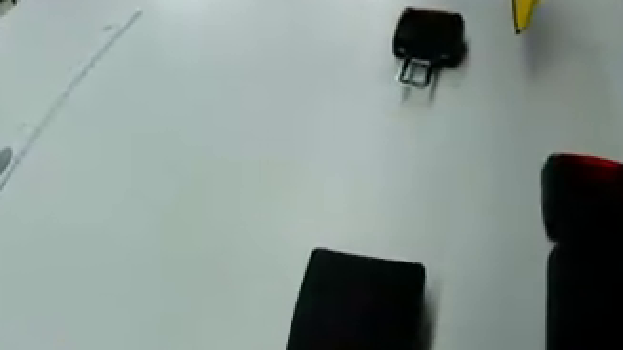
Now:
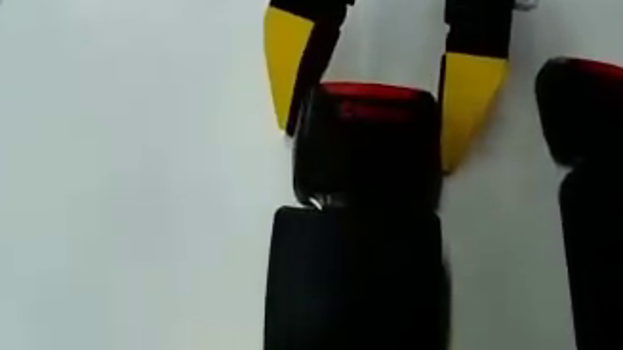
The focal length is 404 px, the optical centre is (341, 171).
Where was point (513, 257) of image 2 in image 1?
[502, 310]
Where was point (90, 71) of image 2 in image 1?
[185, 123]
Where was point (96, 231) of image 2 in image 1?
[177, 248]
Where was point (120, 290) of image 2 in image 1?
[190, 294]
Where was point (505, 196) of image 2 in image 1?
[503, 262]
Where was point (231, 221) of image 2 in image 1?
[286, 256]
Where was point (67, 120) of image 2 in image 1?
[163, 160]
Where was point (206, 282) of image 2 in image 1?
[259, 298]
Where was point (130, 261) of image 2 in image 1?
[202, 274]
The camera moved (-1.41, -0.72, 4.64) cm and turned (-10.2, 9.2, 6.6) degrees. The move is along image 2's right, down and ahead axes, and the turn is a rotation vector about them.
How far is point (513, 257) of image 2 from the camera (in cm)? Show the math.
Match in image 1: (502, 310)
Lens distortion: too large to triangulate
Depth ≈ 14.1 cm
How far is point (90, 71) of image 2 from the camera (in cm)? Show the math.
Match in image 1: (185, 123)
Lens distortion: too large to triangulate
Depth ≈ 19.1 cm
